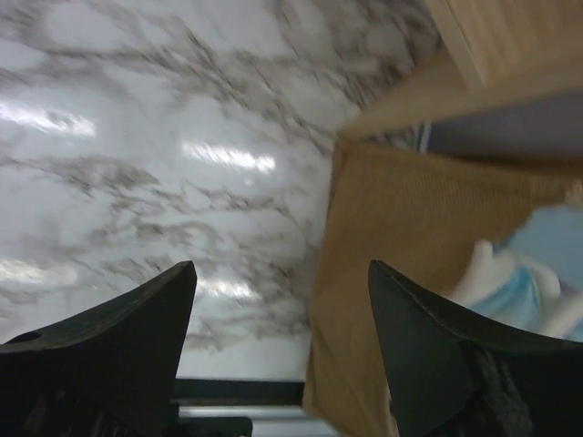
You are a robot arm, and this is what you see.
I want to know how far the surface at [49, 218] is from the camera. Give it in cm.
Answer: 33.6 cm
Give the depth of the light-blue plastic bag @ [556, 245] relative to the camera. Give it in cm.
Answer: 19.8 cm
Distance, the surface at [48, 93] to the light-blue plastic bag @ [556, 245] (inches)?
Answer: 16.3 in
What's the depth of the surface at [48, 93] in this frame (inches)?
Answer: 12.8 in
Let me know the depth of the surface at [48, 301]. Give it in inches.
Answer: 13.5 in
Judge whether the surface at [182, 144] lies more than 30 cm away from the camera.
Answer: yes
